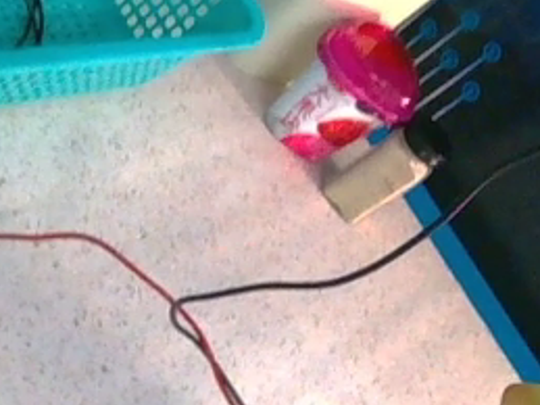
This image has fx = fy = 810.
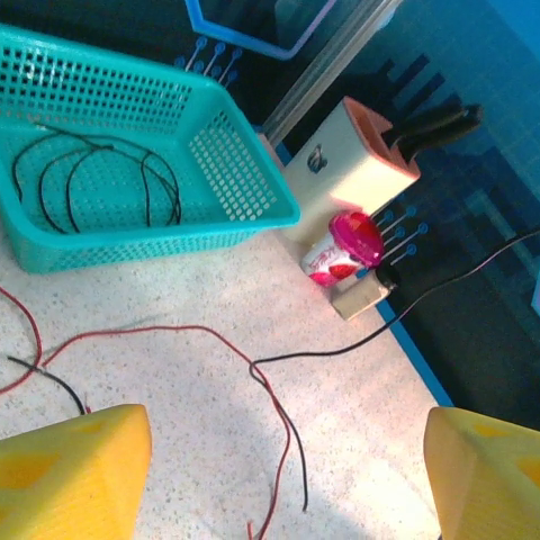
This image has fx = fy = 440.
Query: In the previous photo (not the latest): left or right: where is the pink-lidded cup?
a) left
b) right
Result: b) right
